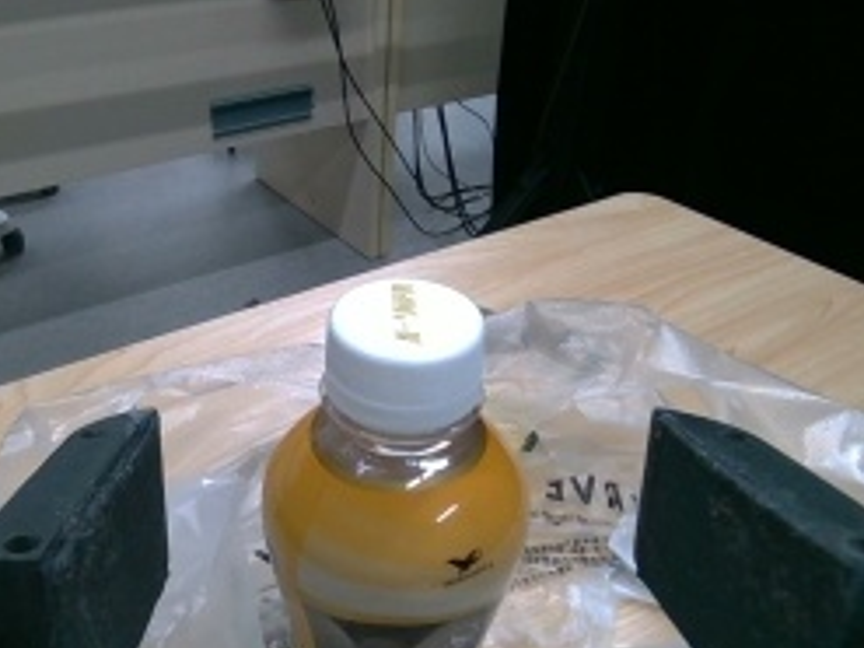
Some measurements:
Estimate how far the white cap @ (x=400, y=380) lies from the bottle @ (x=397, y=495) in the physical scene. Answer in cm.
2.5
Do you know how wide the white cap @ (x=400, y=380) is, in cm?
2.8
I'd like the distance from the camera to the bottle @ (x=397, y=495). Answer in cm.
14.7
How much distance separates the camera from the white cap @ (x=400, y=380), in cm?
13.4
